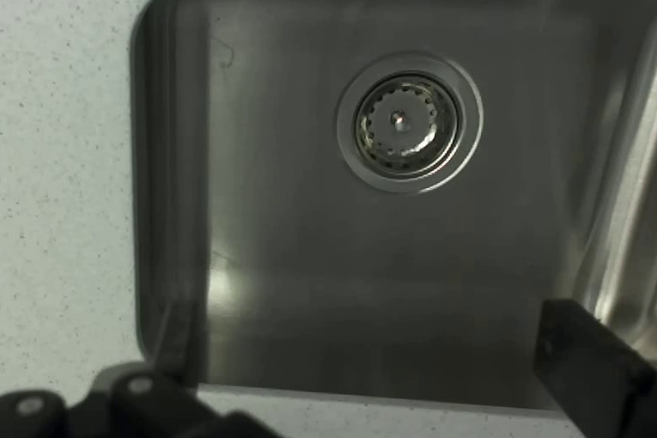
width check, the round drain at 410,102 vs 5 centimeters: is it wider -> yes
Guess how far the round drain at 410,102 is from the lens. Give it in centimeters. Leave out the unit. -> 52.1
